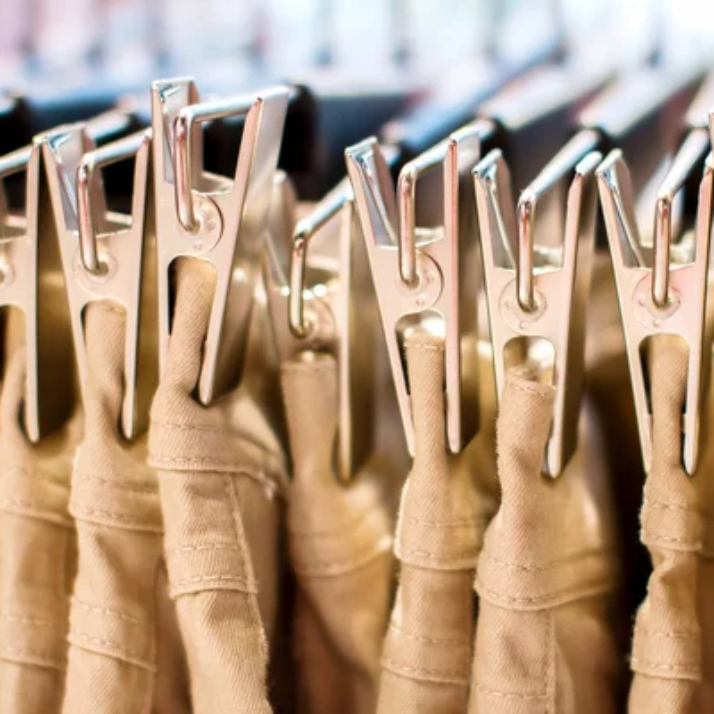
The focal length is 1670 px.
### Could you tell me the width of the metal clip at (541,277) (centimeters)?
1.8

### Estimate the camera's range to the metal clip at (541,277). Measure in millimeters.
292

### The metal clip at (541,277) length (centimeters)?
5.4

